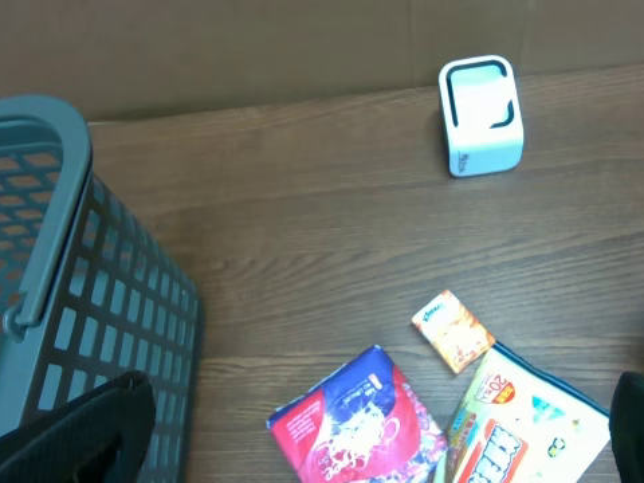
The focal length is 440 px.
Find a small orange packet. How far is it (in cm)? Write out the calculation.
Location: (446, 322)
Edge pixels: (429, 302), (476, 357)
Size in the image = √((476 − 429)² + (357 − 302)²) = 72 px
True size ≈ 7.4 cm
Depth = focal length × true size / size in the image = 440 × 7.4 / 72 = 45.2 cm
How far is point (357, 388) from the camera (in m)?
0.418
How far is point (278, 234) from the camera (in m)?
0.562
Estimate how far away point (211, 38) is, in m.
0.570
